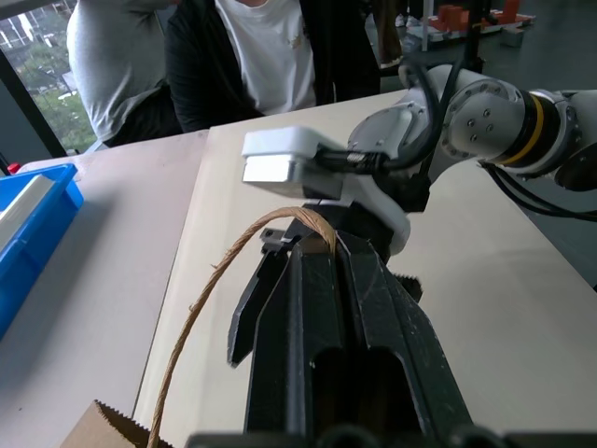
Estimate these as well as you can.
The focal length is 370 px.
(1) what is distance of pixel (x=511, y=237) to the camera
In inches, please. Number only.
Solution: 13.5
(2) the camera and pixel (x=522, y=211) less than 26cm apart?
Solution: no
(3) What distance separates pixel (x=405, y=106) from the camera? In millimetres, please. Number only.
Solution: 239
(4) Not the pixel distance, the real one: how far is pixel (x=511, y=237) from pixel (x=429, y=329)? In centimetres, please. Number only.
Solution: 33.2
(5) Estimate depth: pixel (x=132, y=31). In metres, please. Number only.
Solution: 1.003
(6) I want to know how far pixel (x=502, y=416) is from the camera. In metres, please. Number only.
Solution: 0.233
